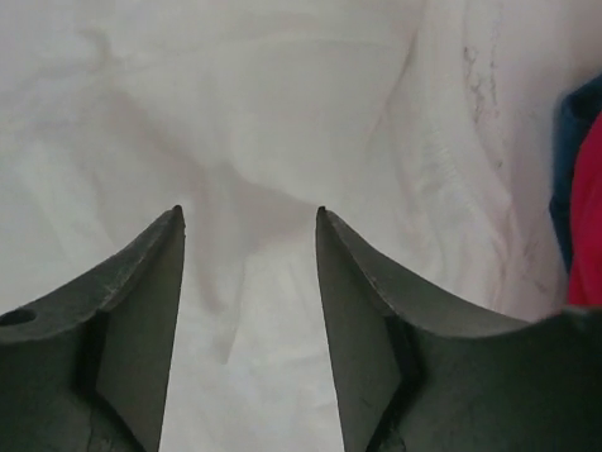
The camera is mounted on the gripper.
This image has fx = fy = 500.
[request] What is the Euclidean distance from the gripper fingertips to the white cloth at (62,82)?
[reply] 14.7 centimeters
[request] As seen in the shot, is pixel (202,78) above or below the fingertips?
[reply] above
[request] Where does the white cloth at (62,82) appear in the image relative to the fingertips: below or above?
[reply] above
